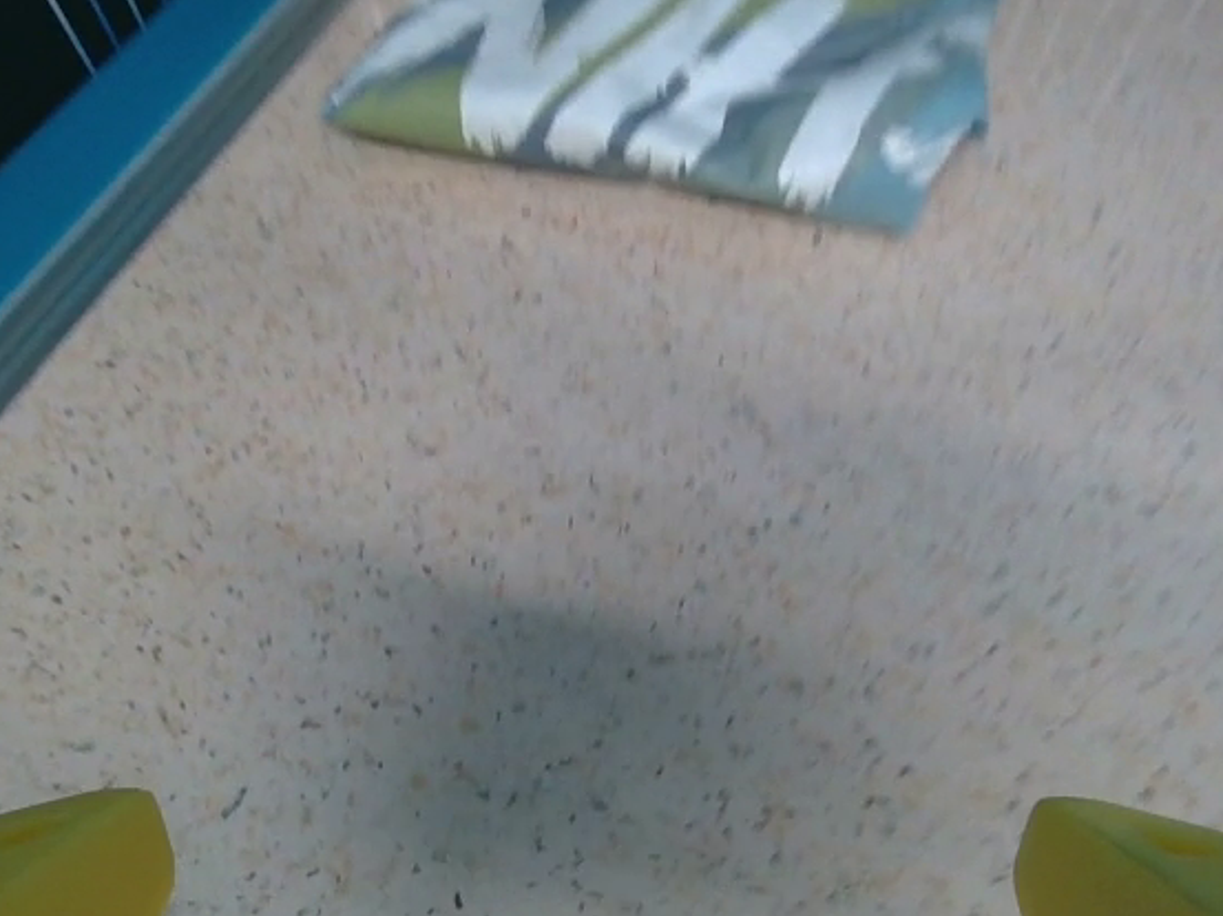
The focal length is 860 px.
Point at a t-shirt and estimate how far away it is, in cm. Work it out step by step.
Location: (688, 96)
Opposite edges: (323, 115), (987, 115)
Size in pixels = 987 - 323 = 664 px
True size ~ 21.8 cm
Distance = focal length * true size / size in pixels = 860 * 21.8 / 664 = 28.2 cm
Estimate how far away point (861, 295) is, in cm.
27.1
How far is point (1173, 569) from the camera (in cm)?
21.9
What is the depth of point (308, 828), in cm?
19.6
